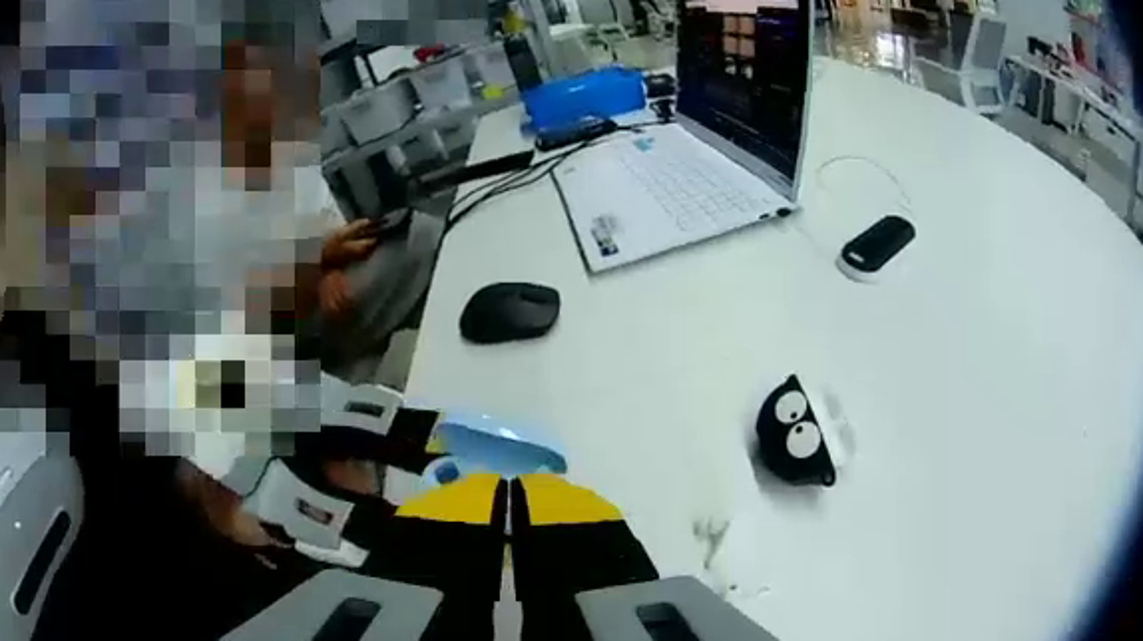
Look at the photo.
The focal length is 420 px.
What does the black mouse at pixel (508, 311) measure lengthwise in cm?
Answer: 9.3 cm
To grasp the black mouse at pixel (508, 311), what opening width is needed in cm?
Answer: 5.8 cm
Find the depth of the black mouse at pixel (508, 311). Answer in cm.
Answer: 38.0 cm
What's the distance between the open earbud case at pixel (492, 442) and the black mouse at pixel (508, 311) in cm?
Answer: 24.9 cm
